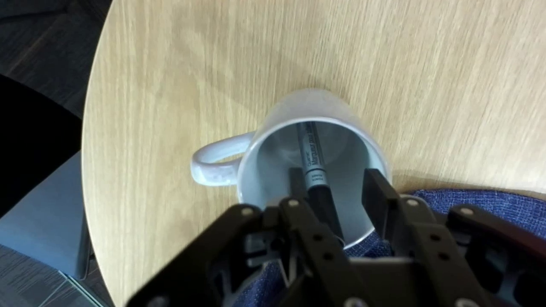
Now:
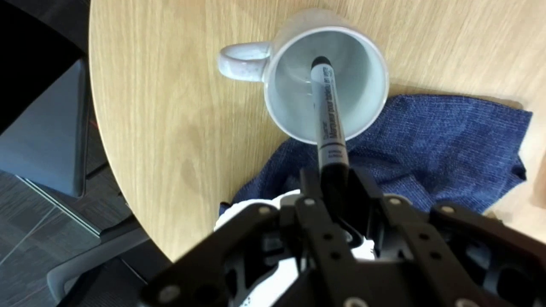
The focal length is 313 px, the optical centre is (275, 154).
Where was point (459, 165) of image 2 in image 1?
hidden
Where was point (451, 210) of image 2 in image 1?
on the gripper
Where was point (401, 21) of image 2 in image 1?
[412, 110]
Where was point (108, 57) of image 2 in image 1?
[100, 150]
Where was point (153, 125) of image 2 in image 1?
[144, 219]
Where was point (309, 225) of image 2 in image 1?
on the gripper
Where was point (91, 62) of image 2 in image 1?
[83, 154]
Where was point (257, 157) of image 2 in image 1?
hidden
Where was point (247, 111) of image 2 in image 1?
hidden
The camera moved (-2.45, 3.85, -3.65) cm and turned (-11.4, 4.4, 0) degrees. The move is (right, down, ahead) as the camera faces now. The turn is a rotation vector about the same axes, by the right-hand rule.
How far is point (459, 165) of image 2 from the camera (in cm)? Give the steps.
Same point in image 1: hidden, so can't triangulate
Depth by eye ≈ 37.7 cm
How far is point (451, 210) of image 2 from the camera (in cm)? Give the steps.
Same point in image 1: it moves with the camera, so can't triangulate
Depth by eye ≈ 11.8 cm
